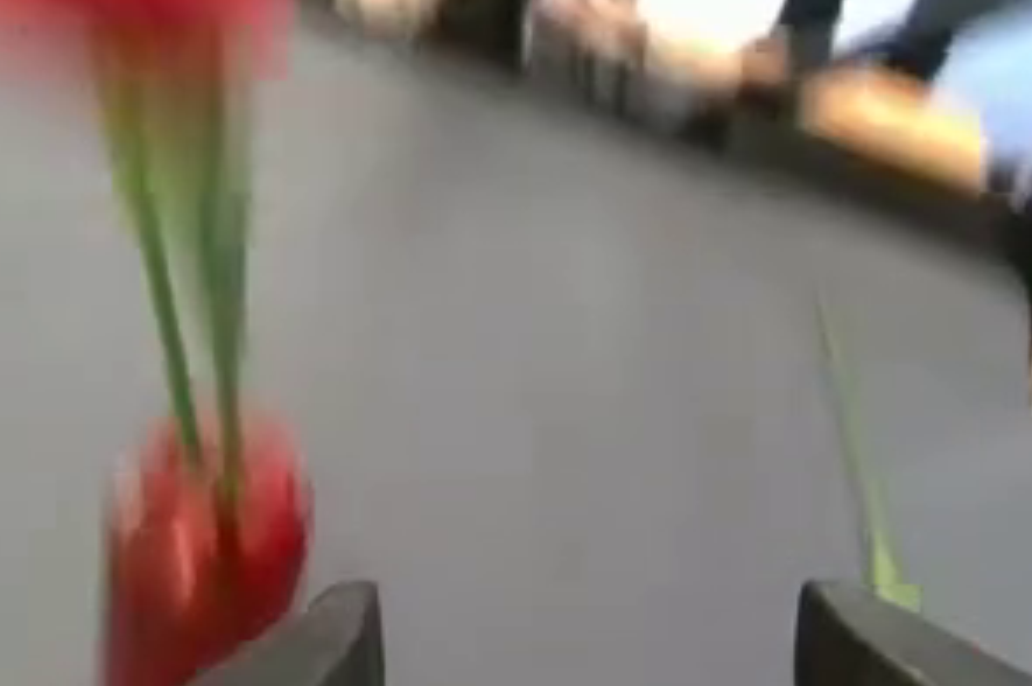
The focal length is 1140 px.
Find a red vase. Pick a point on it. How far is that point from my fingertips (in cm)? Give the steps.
Where the fingertips would meet: at (592, 640), depth ≈ 11.0 cm
Red vase: at (208, 565), depth ≈ 26.8 cm
Forward = object depth − fingertip depth = 26.8 − 11.0 = 15.8 cm
Right of the fingertips ≈ -7.6 cm
Down from the fingertips ≈ 1.0 cm
Distance = √(forward² + right² + down²) = √(15.8² + (-7.6)² + 1.0²) = 17.6 cm
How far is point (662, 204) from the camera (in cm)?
63.2
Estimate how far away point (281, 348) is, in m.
0.48
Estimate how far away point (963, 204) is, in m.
0.70
